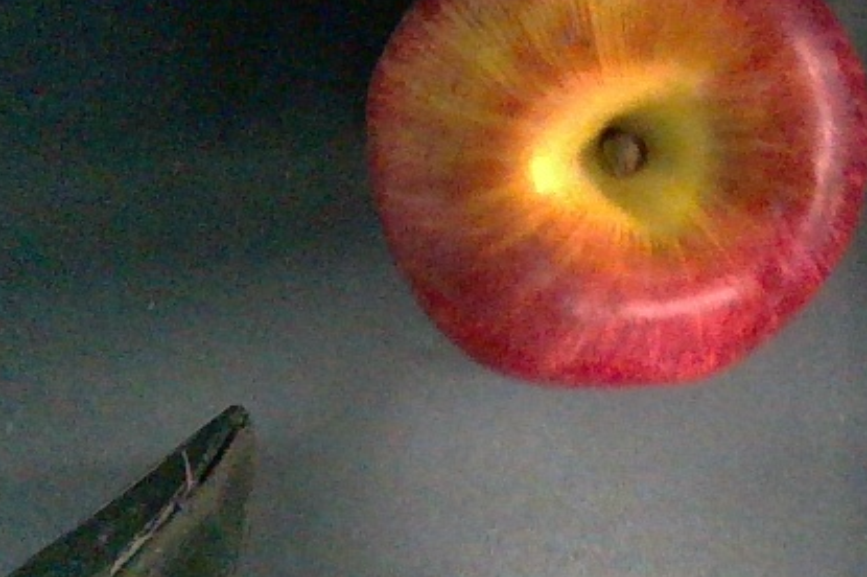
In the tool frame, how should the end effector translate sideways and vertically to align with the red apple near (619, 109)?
4 millimetres right, 31 millimetres up
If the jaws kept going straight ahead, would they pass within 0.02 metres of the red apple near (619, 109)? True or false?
false
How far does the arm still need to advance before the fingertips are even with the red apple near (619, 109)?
31 millimetres
